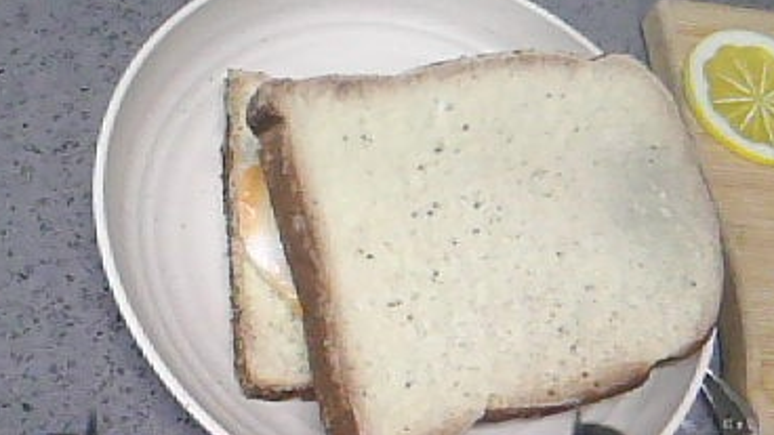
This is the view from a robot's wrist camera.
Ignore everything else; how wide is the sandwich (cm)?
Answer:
The real width of the sandwich is roughly 10.6 cm.
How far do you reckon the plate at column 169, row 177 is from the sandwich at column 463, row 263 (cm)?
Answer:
The distance separating the plate and the sandwich is roughly 9.8 cm.
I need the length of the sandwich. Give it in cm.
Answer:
The longest side of the sandwich is approximately 15.7 cm.
